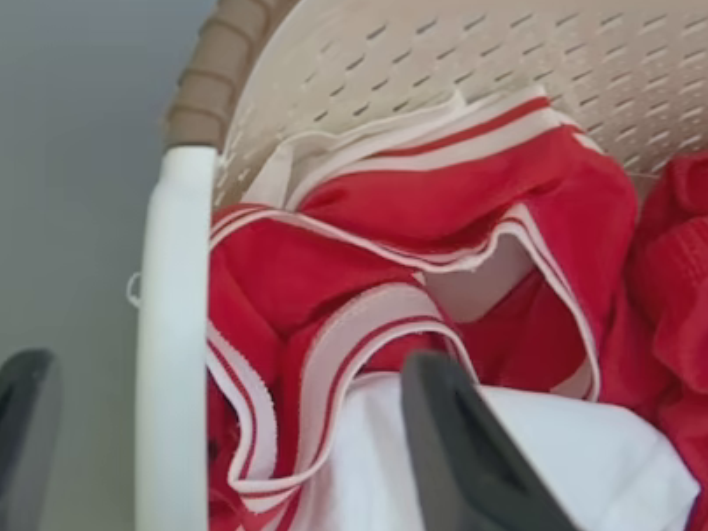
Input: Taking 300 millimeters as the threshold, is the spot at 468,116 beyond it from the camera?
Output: No
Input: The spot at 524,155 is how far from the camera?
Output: 21.9 centimeters
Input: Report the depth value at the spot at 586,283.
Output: 23.3 centimeters
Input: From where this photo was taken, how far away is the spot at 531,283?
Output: 24.0 centimeters
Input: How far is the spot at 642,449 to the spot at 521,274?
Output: 5.3 centimeters
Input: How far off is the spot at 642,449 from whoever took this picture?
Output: 21.8 centimeters
